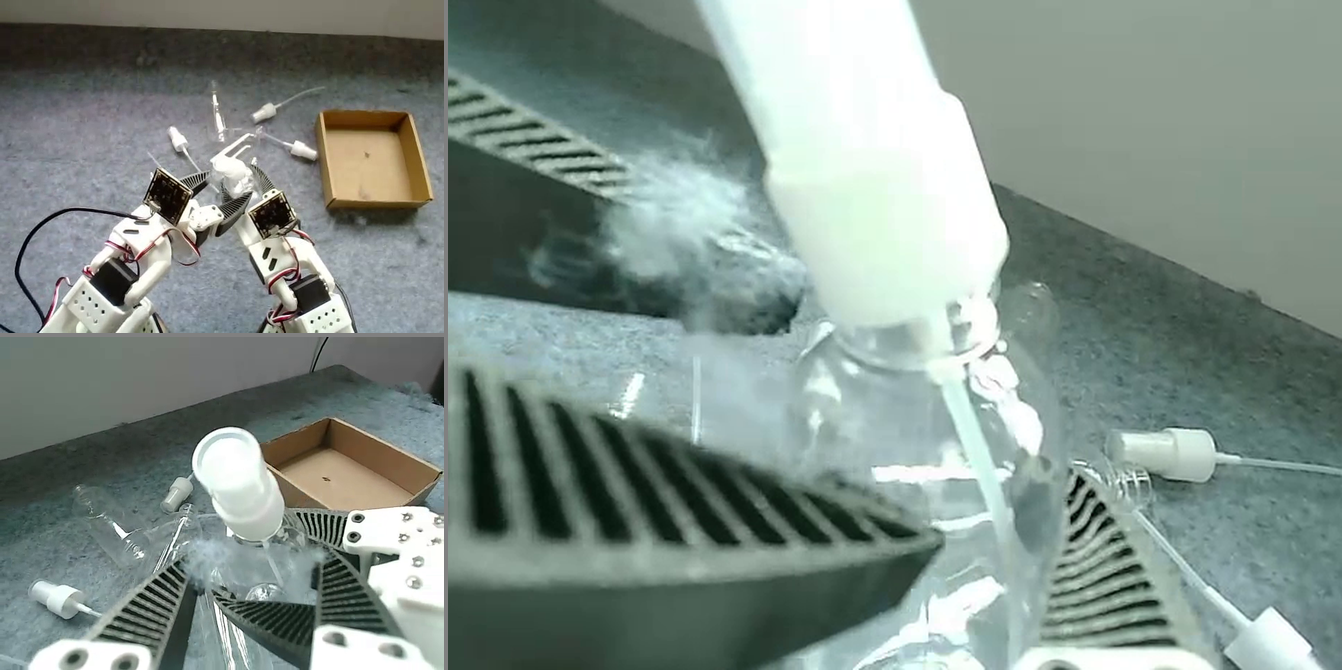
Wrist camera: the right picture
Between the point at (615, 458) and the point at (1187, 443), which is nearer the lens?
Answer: the point at (615, 458)
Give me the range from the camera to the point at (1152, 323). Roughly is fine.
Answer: approx. 39 cm
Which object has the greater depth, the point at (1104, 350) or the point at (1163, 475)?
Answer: the point at (1104, 350)
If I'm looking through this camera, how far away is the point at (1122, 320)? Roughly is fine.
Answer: approx. 38 cm
